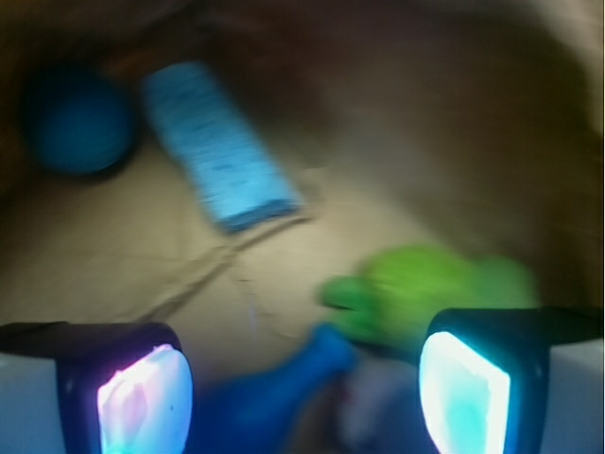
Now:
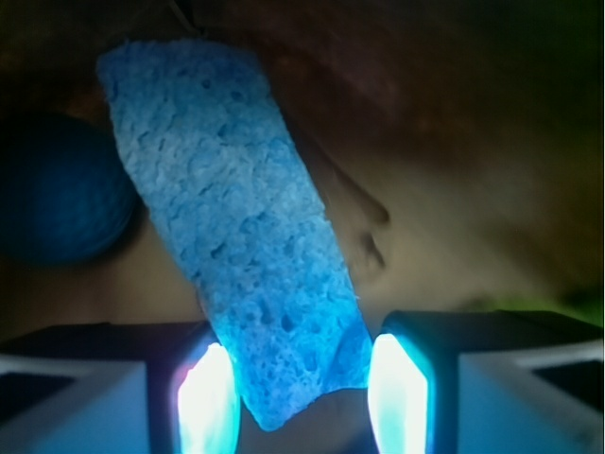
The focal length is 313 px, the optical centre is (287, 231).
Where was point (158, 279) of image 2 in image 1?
[129, 207]
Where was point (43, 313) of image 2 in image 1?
[32, 223]
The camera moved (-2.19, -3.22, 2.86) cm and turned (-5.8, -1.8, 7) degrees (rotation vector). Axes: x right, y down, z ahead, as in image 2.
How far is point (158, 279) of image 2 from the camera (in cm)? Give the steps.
Same point in image 1: (129, 207)
Lens distortion: small
With the camera's turn undone = (129, 207) rotated by (5.8, 1.8, -7) degrees = (136, 194)
Shift in y = 194 − 279 = -85 px
Pixels from centre = 194 − 231 = -37 px
Depth = (focal length × move down − pixels from centre × move ahead) ÷ shift = (313 × (-3.22) − (-37) × 2.86) ÷ (-85) = (-1007.86 − (-105.82)) ÷ (-85) = -902.04 ÷ (-85) = 10.6 cm
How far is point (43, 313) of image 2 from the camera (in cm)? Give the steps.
Same point in image 1: (32, 223)
Lens distortion: too large to triangulate
Estimated depth ≈ 10.4 cm
